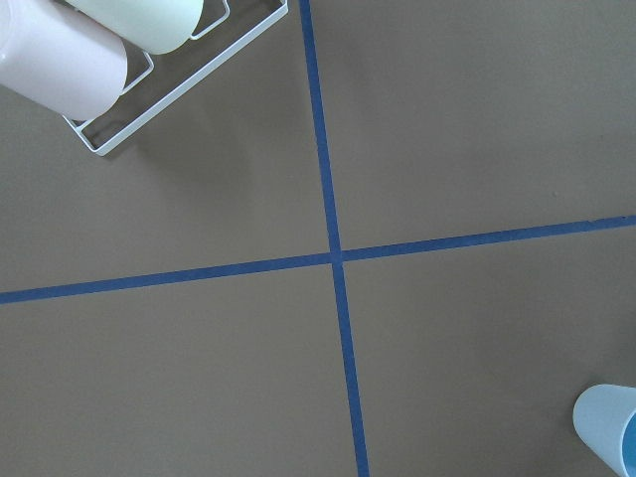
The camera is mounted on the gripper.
[request] depth from camera for the point at (340, 417)
[reply] Roughly 41.1 cm.
[request] Please tell me the depth of the point at (477, 266) as seen from the camera.
[reply] Roughly 41.9 cm.
[request] Can you tell how far the point at (610, 69) is from the camera?
[reply] Roughly 43.1 cm.
[request] How far from the camera would you say the point at (285, 229) is?
[reply] Roughly 42.3 cm.
[request] Would you say the point at (321, 393) sits under 80 cm away from the camera? Yes or no?
[reply] Yes.
[request] How far from the camera would you say the point at (489, 397) is?
[reply] Roughly 41.1 cm.
